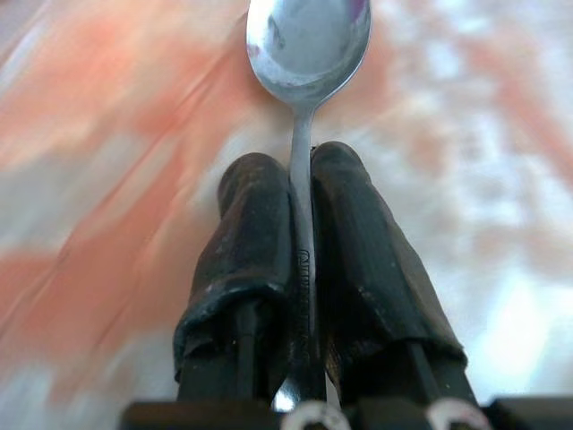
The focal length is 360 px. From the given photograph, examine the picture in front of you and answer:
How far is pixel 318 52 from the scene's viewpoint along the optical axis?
0.110m

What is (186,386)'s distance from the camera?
6.7 centimetres

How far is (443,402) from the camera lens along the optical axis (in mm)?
60

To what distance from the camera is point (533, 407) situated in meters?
0.054

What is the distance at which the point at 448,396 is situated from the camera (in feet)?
0.218

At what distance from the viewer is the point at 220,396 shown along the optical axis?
0.066 metres
